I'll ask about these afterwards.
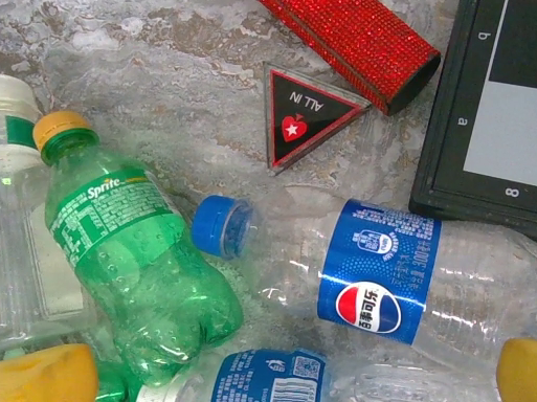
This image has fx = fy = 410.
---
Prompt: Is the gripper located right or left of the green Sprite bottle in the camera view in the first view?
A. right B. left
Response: A

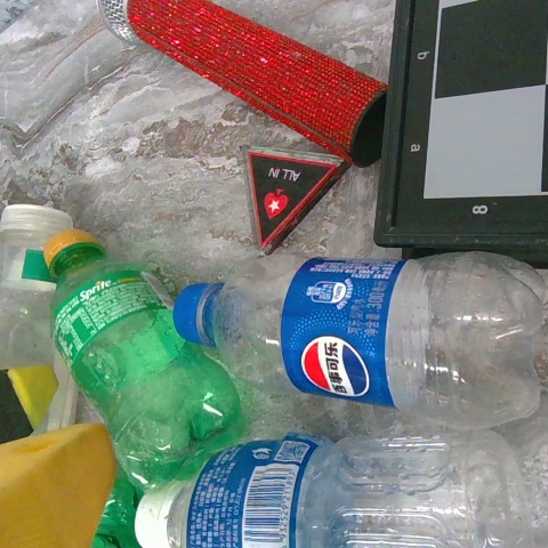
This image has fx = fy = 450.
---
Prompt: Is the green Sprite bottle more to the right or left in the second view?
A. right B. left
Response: B

